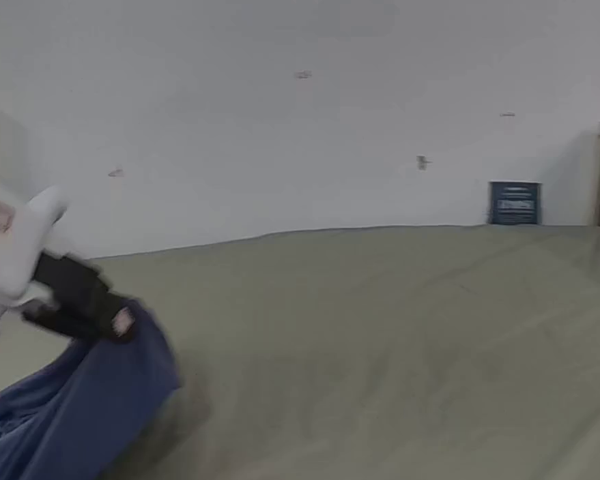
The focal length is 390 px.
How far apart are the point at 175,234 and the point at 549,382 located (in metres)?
1.171

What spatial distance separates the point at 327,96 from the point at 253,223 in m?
0.450

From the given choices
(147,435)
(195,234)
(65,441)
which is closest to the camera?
(65,441)

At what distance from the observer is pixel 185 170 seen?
4.001 ft

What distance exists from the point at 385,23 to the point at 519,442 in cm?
112.8

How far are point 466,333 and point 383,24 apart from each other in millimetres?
955

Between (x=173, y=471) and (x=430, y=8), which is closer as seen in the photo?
(x=173, y=471)

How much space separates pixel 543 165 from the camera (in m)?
1.077

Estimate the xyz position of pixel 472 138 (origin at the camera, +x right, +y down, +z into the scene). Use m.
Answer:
(0.505, -0.332, 1.094)

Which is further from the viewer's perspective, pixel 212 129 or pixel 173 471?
pixel 212 129

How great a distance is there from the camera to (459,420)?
0.328 meters

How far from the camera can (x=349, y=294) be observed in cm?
64.7

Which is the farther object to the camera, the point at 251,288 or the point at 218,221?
the point at 218,221

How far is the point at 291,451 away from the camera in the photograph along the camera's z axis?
0.324 metres

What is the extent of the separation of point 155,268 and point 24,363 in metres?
0.451

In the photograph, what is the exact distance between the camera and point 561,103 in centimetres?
101.8

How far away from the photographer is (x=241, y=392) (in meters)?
0.424

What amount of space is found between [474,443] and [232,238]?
1052mm

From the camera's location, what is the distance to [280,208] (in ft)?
3.992

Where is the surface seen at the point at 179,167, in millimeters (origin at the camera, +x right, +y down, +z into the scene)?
(-384, -242, 1219)

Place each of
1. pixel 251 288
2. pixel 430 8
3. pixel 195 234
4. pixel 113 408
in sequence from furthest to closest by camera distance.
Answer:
pixel 195 234 > pixel 430 8 > pixel 251 288 > pixel 113 408

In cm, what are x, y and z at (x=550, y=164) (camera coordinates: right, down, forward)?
(78.4, -28.5, 107.3)

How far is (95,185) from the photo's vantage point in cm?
126.5
